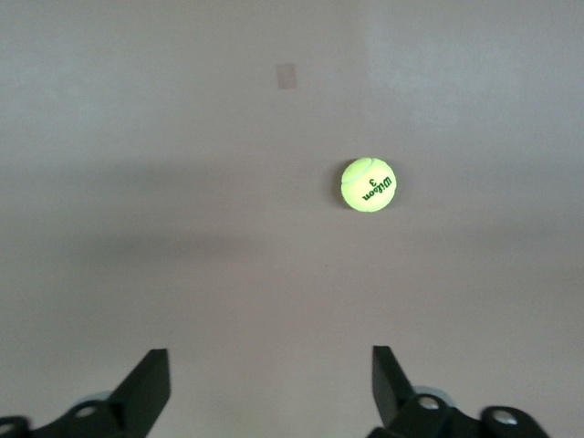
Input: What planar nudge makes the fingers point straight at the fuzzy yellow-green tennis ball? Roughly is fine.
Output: Right: 10 cm, up: 9 cm.
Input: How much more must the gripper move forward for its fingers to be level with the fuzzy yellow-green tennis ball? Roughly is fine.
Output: 27 cm.
